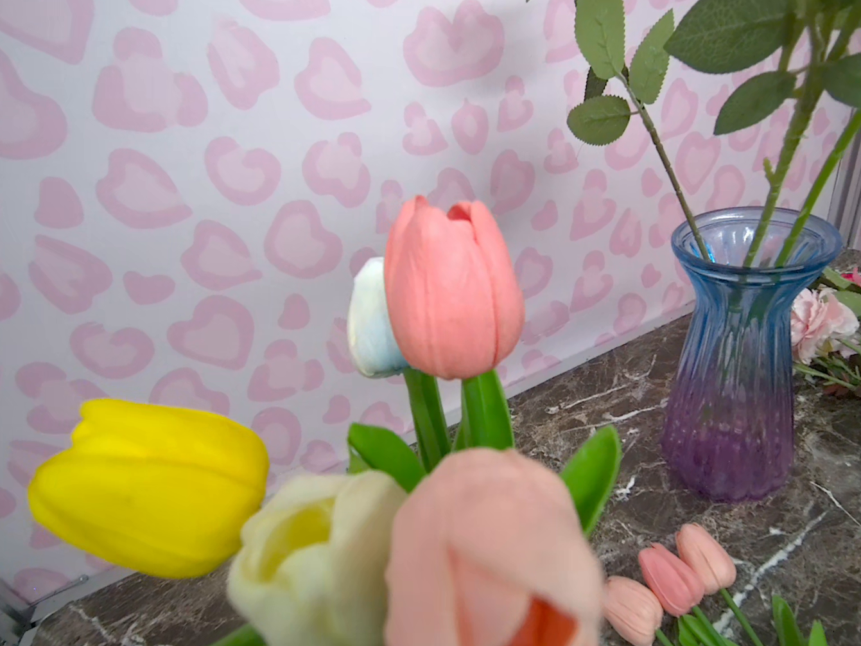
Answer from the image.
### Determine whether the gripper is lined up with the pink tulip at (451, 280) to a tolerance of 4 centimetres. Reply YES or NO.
NO

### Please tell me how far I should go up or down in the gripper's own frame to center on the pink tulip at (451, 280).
up: 5.2 centimetres

